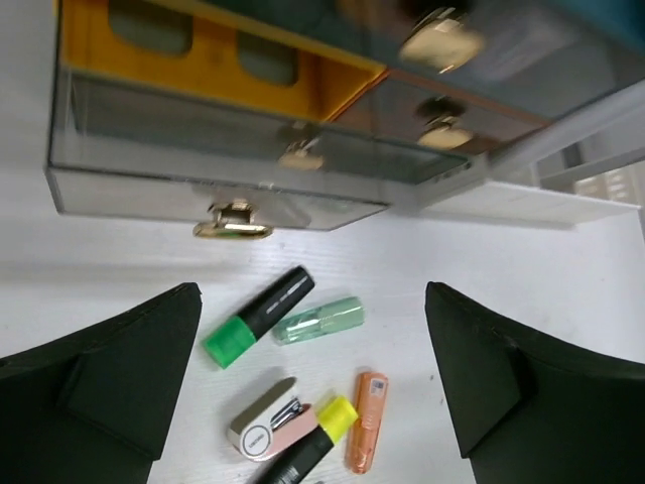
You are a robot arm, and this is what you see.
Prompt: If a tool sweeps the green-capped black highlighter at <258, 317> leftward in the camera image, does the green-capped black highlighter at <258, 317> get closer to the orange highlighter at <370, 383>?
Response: No

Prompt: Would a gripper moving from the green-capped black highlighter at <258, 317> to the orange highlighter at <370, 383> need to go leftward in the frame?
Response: No

